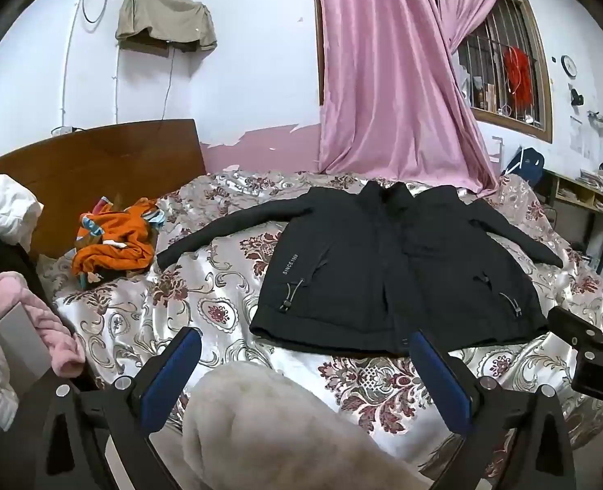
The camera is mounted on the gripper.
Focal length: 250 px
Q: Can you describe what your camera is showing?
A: A black jacket is spread out on a bed with a shiny floral cover, with an orange cloth to its left, a pink curtain at a barred window behind, and gripper jaws in the foreground.
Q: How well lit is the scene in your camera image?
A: Brightly and fairly evenly lit
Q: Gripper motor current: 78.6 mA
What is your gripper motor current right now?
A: 78.6 mA
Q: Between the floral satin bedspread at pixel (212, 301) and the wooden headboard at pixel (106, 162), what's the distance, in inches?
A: Somewhere around 36.2in.
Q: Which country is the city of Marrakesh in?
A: Marrakesh is in Morocco.
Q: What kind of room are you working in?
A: A bedroom
